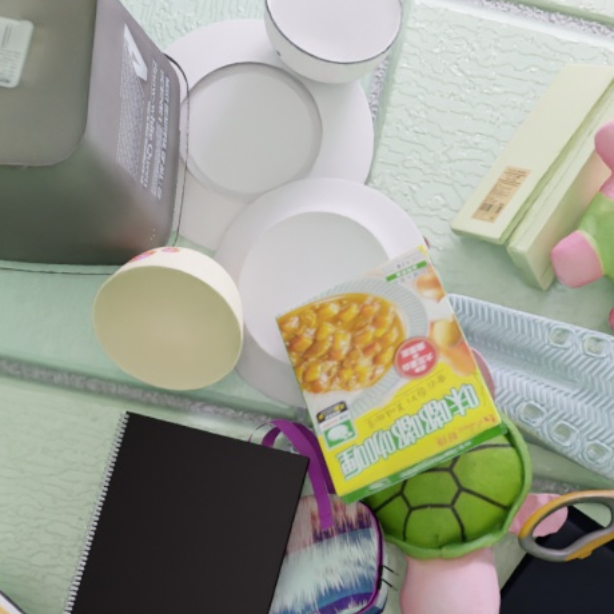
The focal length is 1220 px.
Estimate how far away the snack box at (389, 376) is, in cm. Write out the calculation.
Opposite edges: (340, 283), (425, 469)
Real span ≈ 15.5 cm
Apparent span = √((425 − 340)² + (469 − 283)²) = 205 px
Distance from the camera = focal length × real span / apparent span = 1220 × 15.5 / 205 = 92.2 cm
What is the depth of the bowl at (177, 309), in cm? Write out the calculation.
Opposite edges: (92, 316), (242, 316)
Real span ≈ 11.9 cm
Apparent span = 242 − 92 = 150 px
Distance from the camera = focal length × real span / apparent span = 1220 × 11.9 / 150 = 96.8 cm
